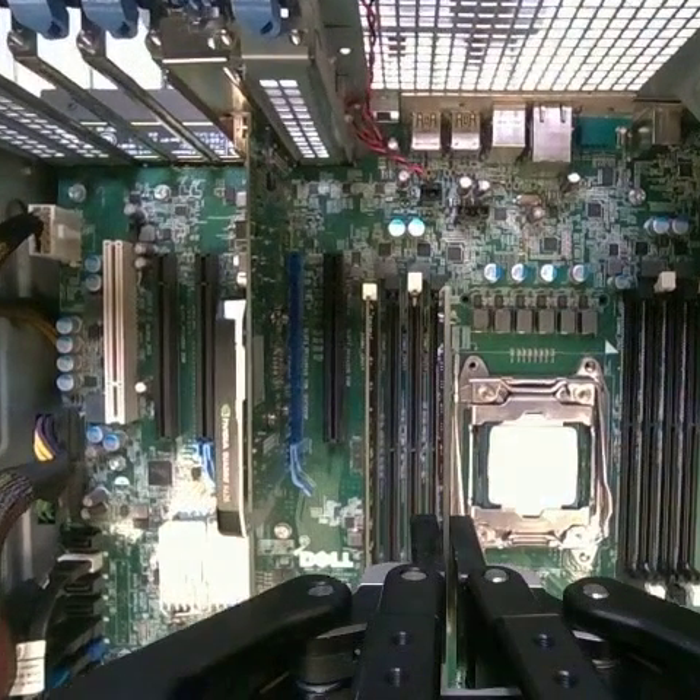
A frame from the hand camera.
**Question:** Compute the depth of the motherboard at 314,356 in camera coordinates. (in mm)
**Answer:** Approx. 280 mm

**Question:** Hey, how wide's the processor socket at 534,451, in mm?
**Answer:** Approx. 69 mm

**Question:** Depth reading at the processor socket at 534,451, in mm?
**Answer:** Approx. 274 mm

